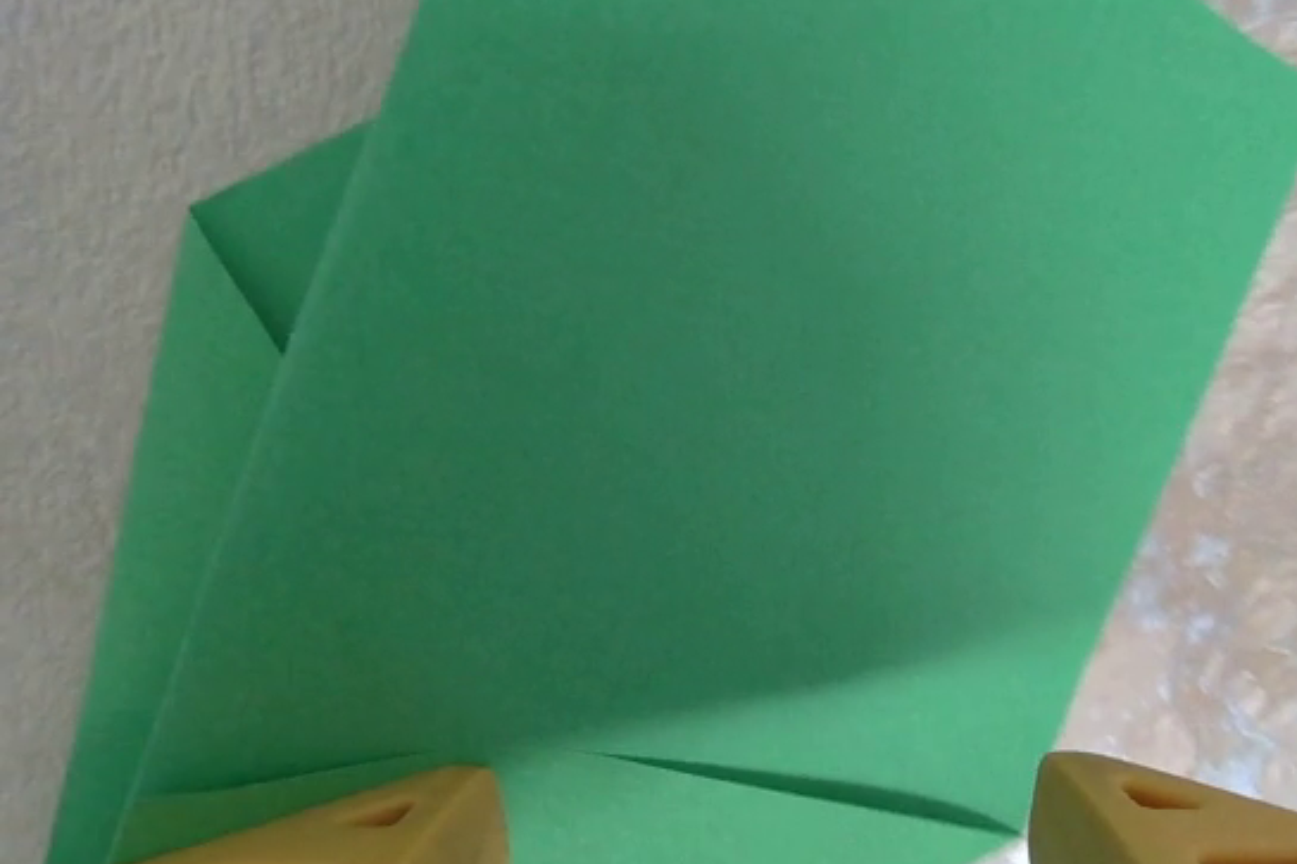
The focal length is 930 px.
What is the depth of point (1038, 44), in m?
0.094
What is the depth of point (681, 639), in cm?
9.6
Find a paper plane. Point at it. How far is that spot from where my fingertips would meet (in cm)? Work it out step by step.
Where the fingertips would meet: at (760, 799), depth: about 9.4 cm
Paper plane: at (715, 420), depth: about 9.2 cm
Ahead = object depth - fingertip depth = 9.2 - 9.4 = -0.2 cm
Right of the fingertips: about -0.4 cm
Down from the fingertips: about -3.8 cm
Distance = sqrt(ahead^2 + right^2 + down^2) = sqrt((-0.2)^2 + (-0.4)^2 + (-3.8)^2) = 3.8 cm
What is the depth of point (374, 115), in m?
0.081
